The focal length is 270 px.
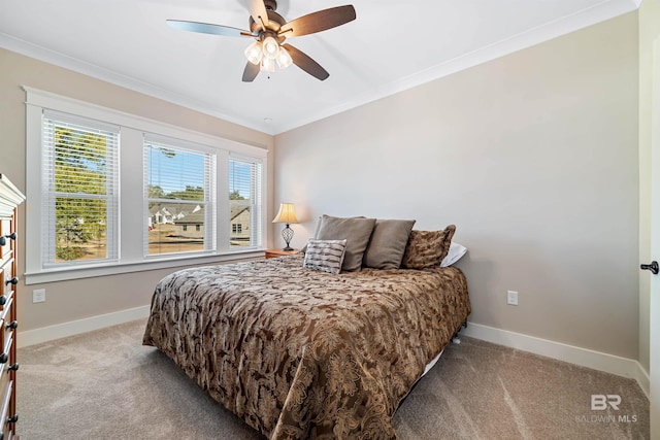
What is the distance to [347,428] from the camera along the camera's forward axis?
3.34 feet

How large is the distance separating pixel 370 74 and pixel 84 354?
3652 mm

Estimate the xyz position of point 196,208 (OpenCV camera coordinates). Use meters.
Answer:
(-1.80, -0.15, 3.68)

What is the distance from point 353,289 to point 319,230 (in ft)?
3.95

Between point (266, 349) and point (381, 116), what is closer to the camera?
point (266, 349)

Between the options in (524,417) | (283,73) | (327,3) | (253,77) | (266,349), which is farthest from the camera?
(283,73)

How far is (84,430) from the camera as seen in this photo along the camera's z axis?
1.43m

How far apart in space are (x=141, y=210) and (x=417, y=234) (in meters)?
3.01

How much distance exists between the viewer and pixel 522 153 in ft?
7.65

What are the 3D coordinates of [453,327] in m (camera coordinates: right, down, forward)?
(0.95, 0.83, 2.11)

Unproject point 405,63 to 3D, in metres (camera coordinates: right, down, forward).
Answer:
(0.74, -1.54, 2.68)

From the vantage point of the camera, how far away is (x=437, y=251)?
2.33 m

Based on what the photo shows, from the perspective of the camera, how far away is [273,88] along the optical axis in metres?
3.15

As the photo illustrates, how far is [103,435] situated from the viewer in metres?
1.40

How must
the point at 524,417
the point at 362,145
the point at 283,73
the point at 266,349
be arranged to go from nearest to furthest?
the point at 266,349, the point at 524,417, the point at 283,73, the point at 362,145

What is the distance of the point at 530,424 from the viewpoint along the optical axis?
58.1 inches

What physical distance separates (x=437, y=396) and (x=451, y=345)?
2.66 feet

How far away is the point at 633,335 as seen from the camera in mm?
1899

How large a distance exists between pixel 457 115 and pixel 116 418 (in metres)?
3.44

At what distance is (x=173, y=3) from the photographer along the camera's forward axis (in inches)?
76.4

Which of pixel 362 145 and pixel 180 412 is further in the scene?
pixel 362 145

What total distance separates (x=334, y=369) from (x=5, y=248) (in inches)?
51.3

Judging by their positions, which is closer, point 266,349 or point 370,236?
point 266,349
